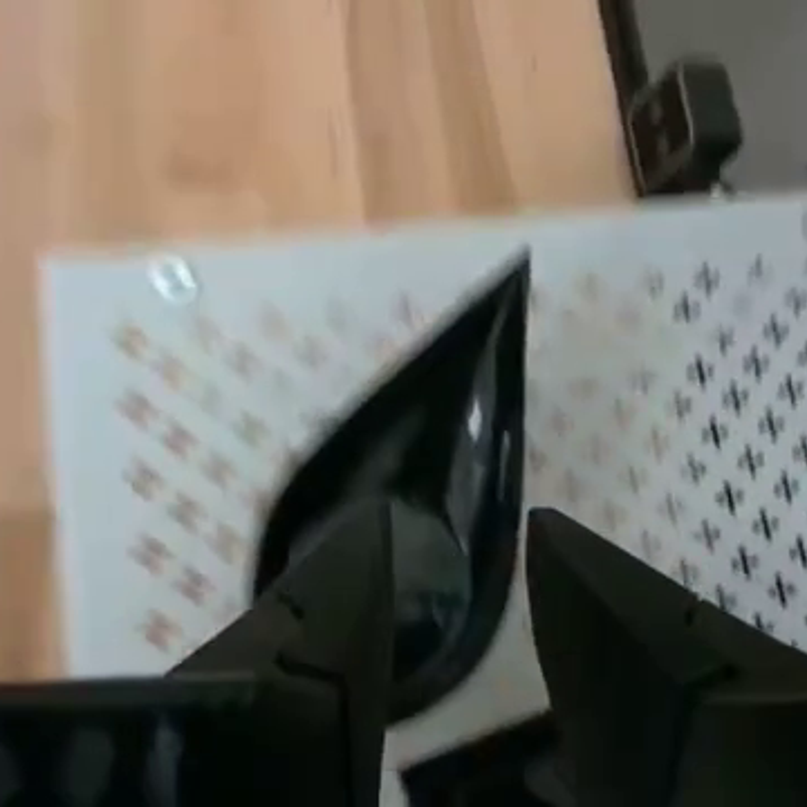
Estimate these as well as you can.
**Question:** Tell me how much farther the gripper must advance to line up with the glossy black teardrop plate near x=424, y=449.
**Answer:** ~3.6 cm

**Question:** How far should you strafe to line up with the glossy black teardrop plate?
**Answer:** 0.6 cm to the left

